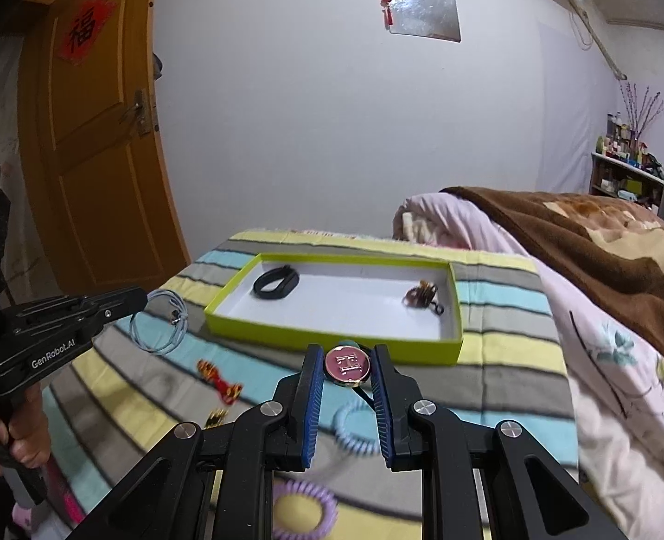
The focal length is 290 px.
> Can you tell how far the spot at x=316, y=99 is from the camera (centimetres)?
around 113.7 cm
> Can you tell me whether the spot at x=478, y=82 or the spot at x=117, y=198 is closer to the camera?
the spot at x=117, y=198
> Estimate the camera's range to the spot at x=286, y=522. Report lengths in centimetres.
around 13.7 cm
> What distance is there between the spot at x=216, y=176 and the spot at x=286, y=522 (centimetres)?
around 139.2 cm
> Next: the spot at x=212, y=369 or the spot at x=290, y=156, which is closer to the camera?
the spot at x=212, y=369
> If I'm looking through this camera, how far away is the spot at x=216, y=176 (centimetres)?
around 126.1 cm
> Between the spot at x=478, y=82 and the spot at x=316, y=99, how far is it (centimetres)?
around 86.4 cm
